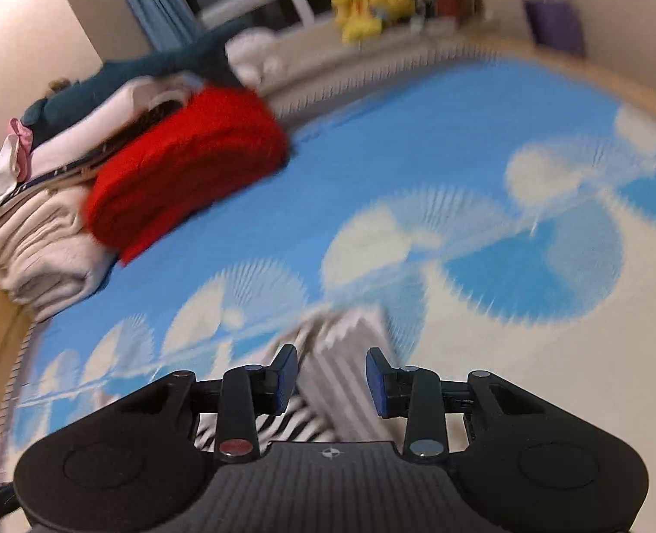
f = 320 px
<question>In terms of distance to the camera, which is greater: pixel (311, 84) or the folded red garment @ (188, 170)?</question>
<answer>Pixel (311, 84) lies farther out.</answer>
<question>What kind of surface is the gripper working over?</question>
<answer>It looks like a bed covered with a patterned fabric sheet.</answer>
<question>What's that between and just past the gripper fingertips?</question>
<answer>a crumpled striped cloth</answer>
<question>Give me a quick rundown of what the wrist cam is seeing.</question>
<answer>The view is tilted, looking over a blue and cream patterned sheet with a black two-finger gripper at the bottom. A striped cloth lies crumpled just beyond the fingers, and a stack of folded fabrics sits at the upper left. Something yellow and toy-like is near the top edge.</answer>
